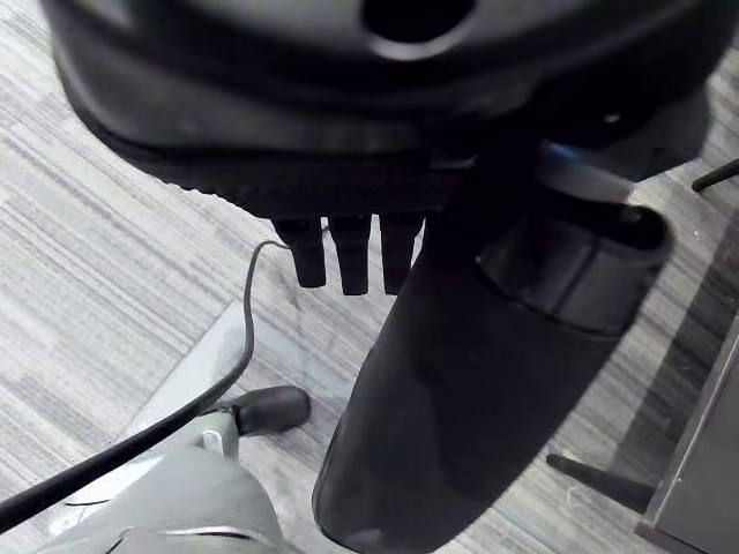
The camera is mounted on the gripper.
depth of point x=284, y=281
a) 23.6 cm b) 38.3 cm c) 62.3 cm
c
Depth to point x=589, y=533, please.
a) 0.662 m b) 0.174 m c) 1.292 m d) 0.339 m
a
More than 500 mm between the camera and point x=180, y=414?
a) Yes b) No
b
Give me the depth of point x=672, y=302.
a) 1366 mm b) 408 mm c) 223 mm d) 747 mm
d
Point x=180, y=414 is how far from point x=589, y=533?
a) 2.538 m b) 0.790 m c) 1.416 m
b
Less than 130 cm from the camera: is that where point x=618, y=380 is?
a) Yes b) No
a
